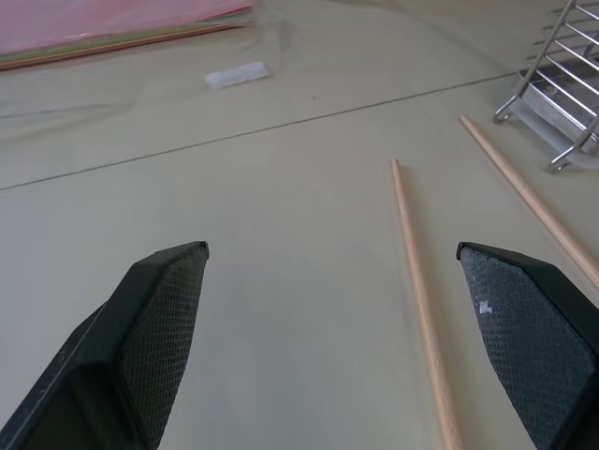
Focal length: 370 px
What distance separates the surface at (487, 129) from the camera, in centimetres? About 26.9cm from the camera.
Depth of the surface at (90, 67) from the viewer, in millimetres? The surface at (90, 67) sits about 309mm away.
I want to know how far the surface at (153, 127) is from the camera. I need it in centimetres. 26.2cm, roughly.
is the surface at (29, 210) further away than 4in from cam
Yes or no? yes
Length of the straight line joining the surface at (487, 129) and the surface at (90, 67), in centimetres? Best guess: 32.2cm.
